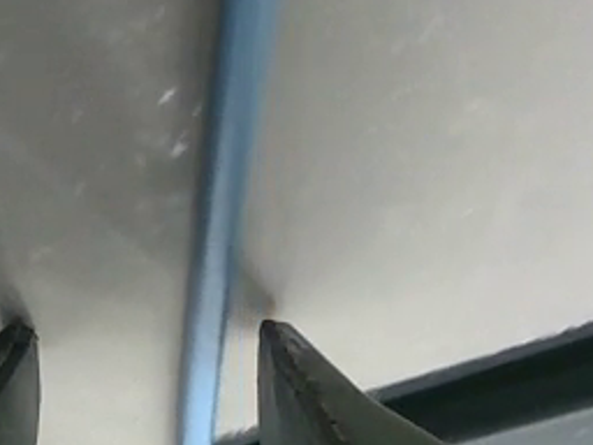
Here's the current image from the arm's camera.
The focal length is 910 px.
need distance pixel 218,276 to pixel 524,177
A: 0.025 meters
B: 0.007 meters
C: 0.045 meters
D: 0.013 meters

C: 0.045 meters

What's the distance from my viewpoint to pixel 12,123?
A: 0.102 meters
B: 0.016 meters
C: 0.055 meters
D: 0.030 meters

A: 0.102 meters

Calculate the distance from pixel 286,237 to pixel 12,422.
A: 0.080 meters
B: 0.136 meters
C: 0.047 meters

C: 0.047 meters

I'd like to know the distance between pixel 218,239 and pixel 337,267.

0.022 meters

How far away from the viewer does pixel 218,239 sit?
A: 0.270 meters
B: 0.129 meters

B: 0.129 meters

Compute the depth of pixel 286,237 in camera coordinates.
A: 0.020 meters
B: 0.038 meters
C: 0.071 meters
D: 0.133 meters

D: 0.133 meters

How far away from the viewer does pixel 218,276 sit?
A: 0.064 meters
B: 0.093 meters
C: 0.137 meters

C: 0.137 meters

